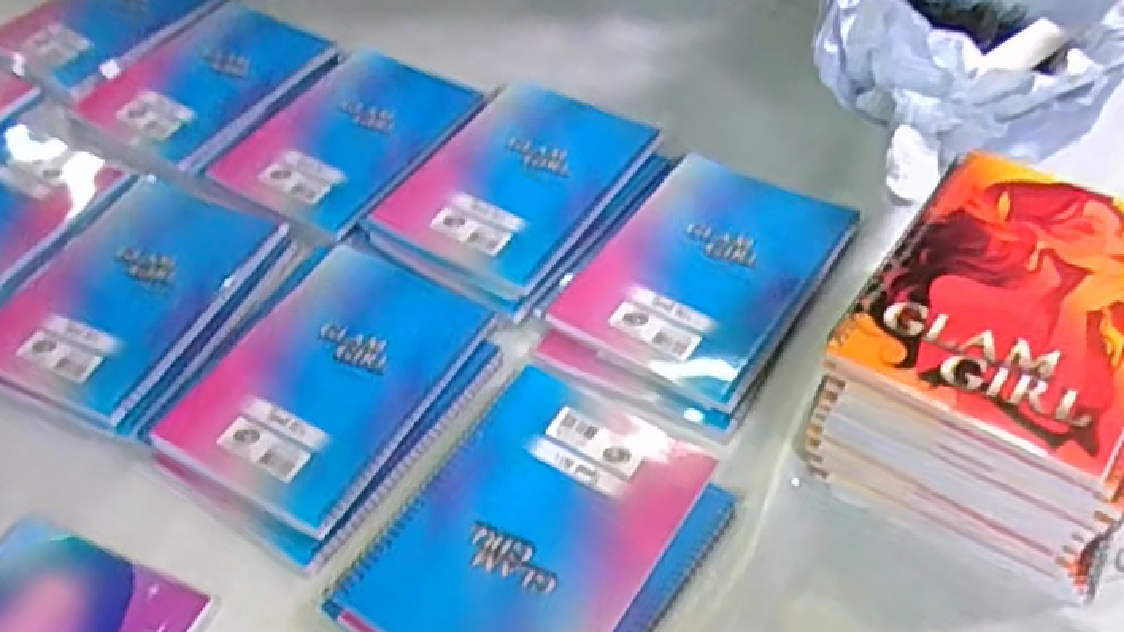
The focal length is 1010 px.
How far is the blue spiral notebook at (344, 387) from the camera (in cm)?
68.3
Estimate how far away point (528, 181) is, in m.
0.78
